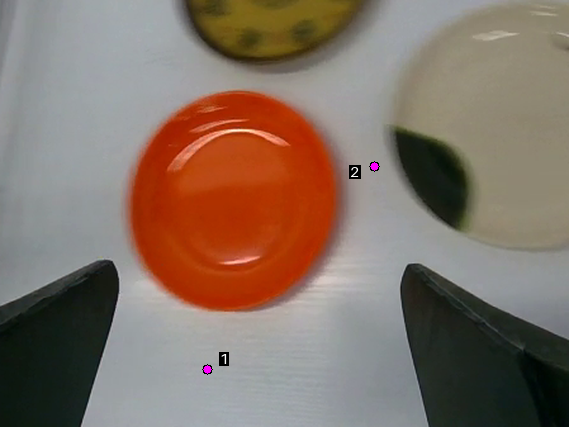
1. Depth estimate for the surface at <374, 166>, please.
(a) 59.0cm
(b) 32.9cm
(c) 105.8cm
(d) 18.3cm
b
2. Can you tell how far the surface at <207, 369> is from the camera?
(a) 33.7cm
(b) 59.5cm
a
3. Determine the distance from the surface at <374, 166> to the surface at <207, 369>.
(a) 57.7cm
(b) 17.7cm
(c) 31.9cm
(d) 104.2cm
b
